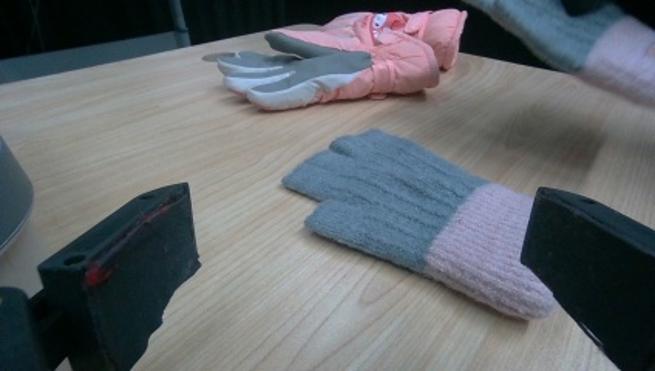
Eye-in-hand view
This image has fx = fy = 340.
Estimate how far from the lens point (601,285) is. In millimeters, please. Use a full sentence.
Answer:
Point (601,285) is at a depth of 68 millimeters.
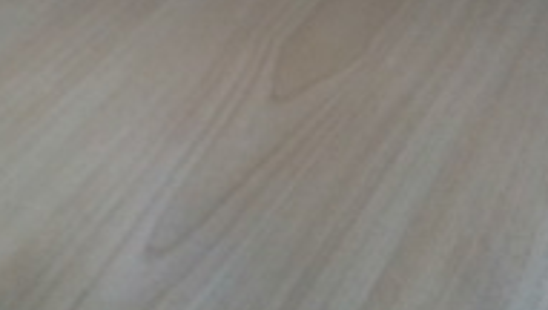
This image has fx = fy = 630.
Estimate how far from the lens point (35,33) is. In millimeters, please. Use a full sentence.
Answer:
Point (35,33) is at a depth of 197 millimeters.
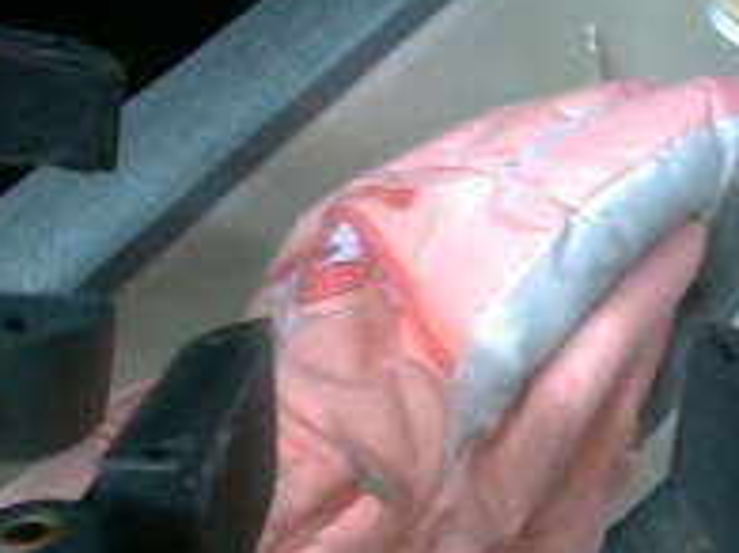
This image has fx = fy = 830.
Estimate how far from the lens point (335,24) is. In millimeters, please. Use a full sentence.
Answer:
Point (335,24) is at a depth of 1436 millimeters.
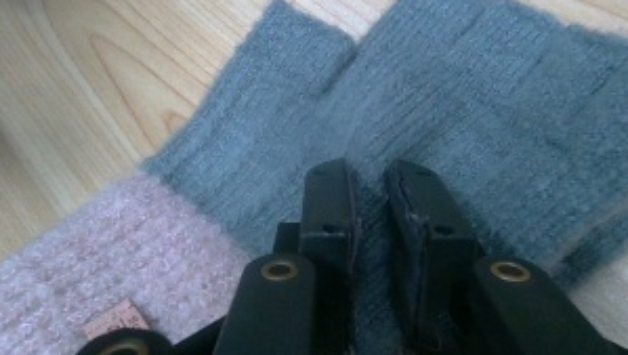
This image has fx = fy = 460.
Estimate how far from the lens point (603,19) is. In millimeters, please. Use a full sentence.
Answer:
Point (603,19) is at a depth of 136 millimeters.
